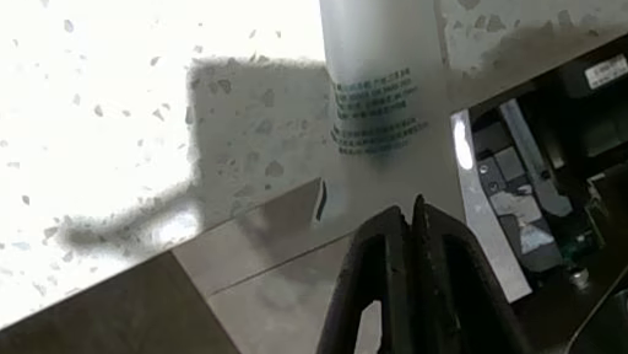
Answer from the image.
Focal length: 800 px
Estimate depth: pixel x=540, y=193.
about 0.889 meters
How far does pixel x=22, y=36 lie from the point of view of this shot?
about 0.202 meters
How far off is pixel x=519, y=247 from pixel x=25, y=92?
about 0.745 meters
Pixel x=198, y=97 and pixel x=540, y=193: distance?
about 0.742 meters
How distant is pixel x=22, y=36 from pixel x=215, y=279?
about 0.985 meters
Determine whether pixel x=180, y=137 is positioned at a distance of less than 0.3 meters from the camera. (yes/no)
yes
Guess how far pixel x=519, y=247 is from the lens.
about 0.881 meters
